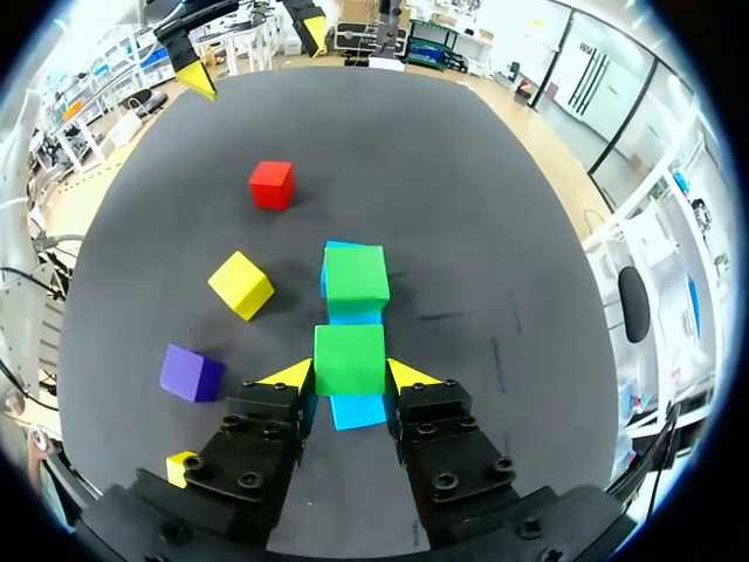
Prompt: First claim: the red plastic cube at 272,182 is not nearer the camera than the purple cube at 191,375. Second claim: the purple cube at 191,375 is not nearer the camera than the red plastic cube at 272,182. Which is mistaken, the first claim or the second claim?
Response: the second claim

Prompt: If a gripper meant to grasp the leftmost of the green cube at 349,351 or the purple cube at 191,375 in the image slipped onto the other one, which did it end up grasping?
Response: the green cube

Prompt: Suppose someone mistakenly exchanged the positions of the green cube at 349,351 and the purple cube at 191,375. Would the purple cube at 191,375 end up on the right or left of the green cube at 349,351 from this camera's view?
Response: right

Prompt: In a camera coordinate system whose z axis points into the scene, would the purple cube at 191,375 sit at a higher z than the red plastic cube at 272,182?
Response: no

